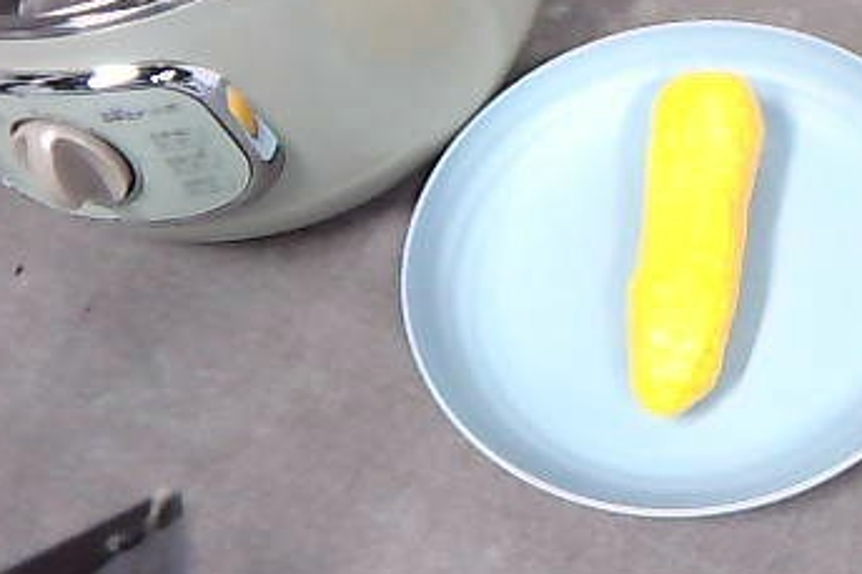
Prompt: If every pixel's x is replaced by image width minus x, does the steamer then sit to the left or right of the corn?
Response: right

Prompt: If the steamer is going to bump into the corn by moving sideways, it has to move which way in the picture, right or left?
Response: right

